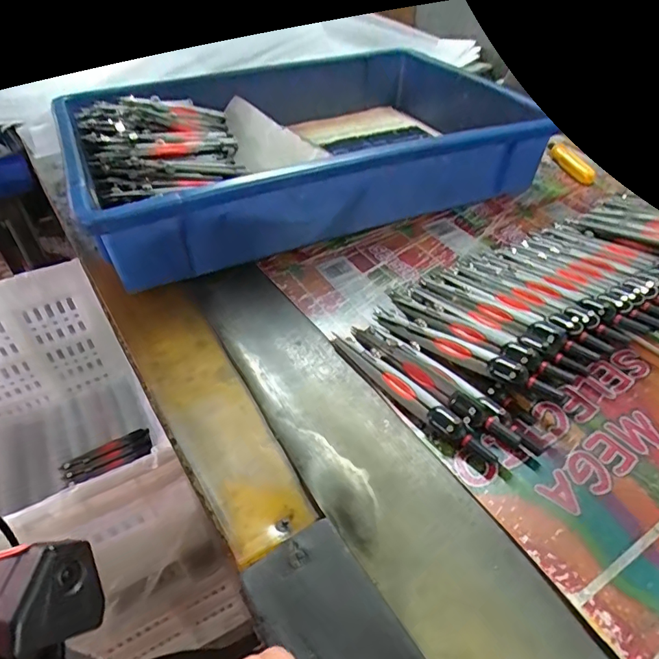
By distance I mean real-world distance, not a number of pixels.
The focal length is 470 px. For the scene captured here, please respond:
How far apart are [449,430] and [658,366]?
157 millimetres

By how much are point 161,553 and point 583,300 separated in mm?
421

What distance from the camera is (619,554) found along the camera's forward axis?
22.3 cm

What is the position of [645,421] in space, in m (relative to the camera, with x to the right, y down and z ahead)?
(0.184, 0.053, 0.276)

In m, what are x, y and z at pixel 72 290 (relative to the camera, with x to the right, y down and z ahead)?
(-0.319, -0.048, 0.588)

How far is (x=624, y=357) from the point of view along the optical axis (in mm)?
312

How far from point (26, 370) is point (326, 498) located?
553 millimetres

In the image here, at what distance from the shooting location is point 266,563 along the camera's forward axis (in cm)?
21.2

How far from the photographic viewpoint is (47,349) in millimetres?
634

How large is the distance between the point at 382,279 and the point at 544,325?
12.8 centimetres

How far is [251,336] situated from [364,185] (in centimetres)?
15.7

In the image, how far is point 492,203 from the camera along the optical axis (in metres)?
0.458

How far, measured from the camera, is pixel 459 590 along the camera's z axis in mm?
212

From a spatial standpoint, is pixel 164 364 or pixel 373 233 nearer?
pixel 164 364

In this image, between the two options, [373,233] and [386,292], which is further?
[373,233]

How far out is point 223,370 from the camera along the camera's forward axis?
305mm

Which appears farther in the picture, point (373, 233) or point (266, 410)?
point (373, 233)

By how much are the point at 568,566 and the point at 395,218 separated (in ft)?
1.002

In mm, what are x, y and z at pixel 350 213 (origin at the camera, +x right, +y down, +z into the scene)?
(18, -98, 399)

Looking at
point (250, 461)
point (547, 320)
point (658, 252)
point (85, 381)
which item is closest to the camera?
point (250, 461)

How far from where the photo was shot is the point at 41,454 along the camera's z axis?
68.2cm

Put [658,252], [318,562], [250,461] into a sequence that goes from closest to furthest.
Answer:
1. [318,562]
2. [250,461]
3. [658,252]

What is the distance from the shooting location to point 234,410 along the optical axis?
0.284 meters
